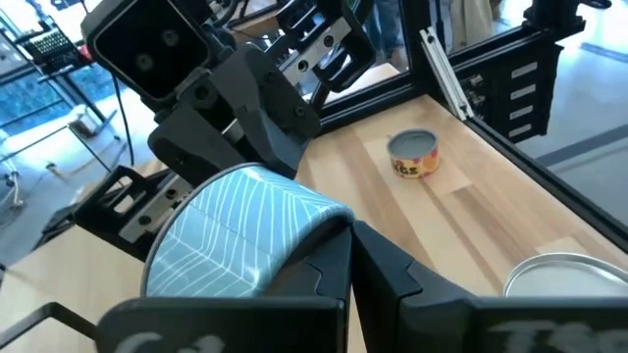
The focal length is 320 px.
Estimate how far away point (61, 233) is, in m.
0.512
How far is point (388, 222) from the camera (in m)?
0.364
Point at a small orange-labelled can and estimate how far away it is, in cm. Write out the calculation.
Pixel: (413, 145)
Edge pixels: (390, 155), (438, 152)
Span in the image = sqrt((438 - 390)^2 + (155 - 152)^2) = 48 px
Actual span: about 5.7 cm
Distance = focal length * actual span / span in the image = 320 * 5.7 / 48 = 38.0 cm
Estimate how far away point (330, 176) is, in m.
0.459
